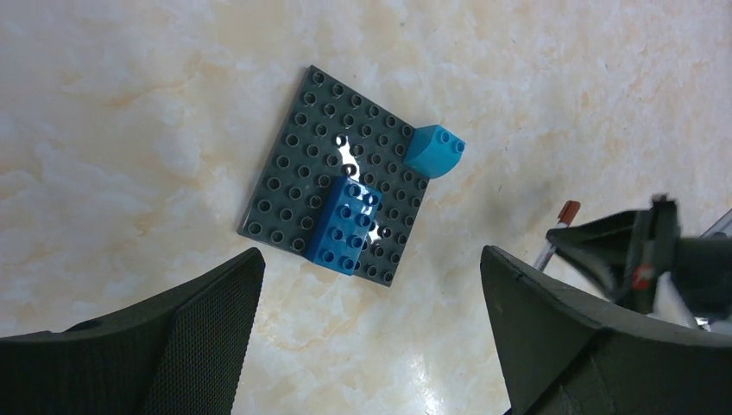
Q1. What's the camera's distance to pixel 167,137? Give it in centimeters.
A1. 23.0 cm

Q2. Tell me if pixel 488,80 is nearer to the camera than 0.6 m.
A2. yes

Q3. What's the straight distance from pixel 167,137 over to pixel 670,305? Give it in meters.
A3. 0.340 m

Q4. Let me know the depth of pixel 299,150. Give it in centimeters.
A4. 26.0 cm

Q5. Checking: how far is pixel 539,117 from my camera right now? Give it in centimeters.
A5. 38.8 cm

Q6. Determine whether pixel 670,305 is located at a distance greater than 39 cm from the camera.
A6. no

